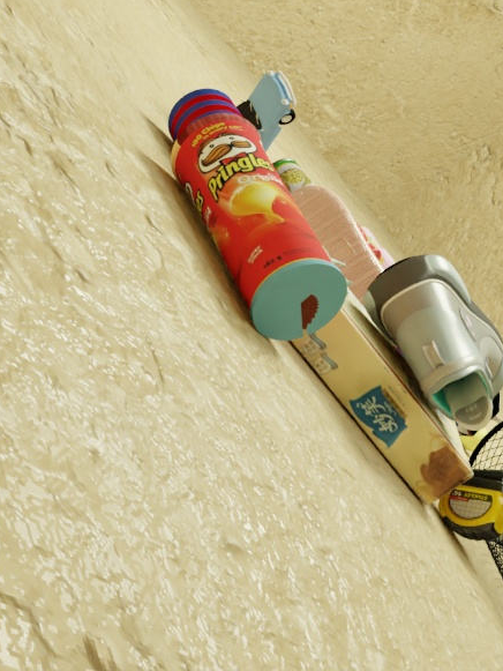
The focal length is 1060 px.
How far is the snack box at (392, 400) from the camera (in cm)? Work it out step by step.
Edge pixels: (325, 325), (455, 486)
Physical span across the line of sight ≈ 19.4 cm
Span in pixels = √((455 - 325)² + (486 - 325)²) = 207 px
Depth = focal length · physical span / span in pixels = 1060 · 19.4 / 207 = 99.3 cm
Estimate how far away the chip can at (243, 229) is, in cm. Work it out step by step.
Edge pixels: (207, 118), (319, 330)
Physical span across the line of sight ≈ 20.4 cm
Span in pixels = √((319 - 207)² + (330 - 118)²) = 240 px
Depth = focal length · physical span / span in pixels = 1060 · 20.4 / 240 = 90.1 cm
